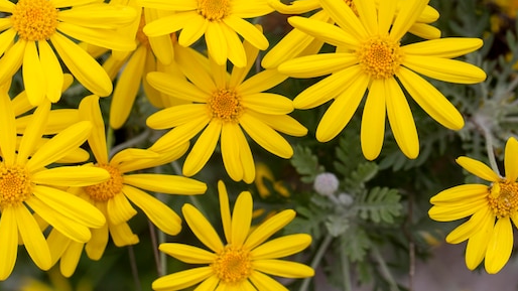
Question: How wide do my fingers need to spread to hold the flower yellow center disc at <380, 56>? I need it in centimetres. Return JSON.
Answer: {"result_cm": 1.2}

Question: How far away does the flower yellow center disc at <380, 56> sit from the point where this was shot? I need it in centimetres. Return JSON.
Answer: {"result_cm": 31.7}

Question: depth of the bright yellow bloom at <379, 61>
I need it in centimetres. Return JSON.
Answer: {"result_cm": 31.7}

